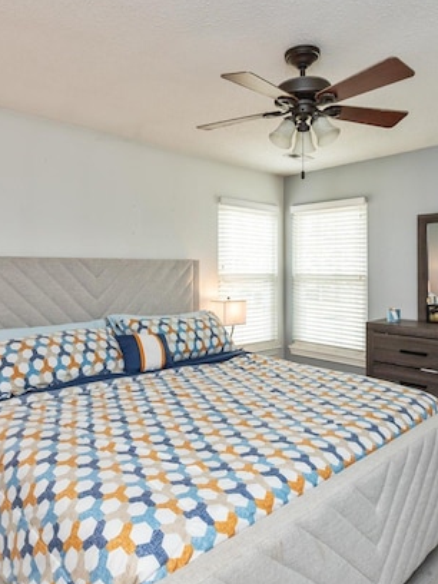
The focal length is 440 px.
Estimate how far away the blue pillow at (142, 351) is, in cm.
282.0
